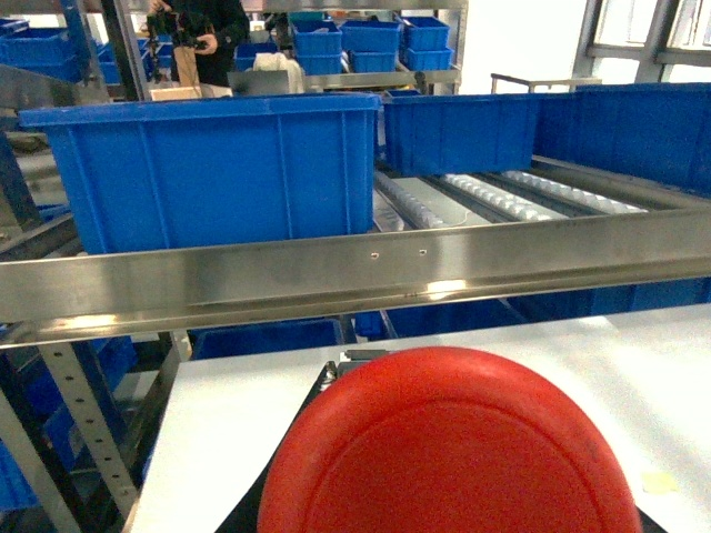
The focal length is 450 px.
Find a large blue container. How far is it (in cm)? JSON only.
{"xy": [287, 169], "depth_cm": 48.0}
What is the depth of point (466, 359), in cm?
7.1
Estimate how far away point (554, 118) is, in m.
1.063
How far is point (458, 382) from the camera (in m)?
0.069
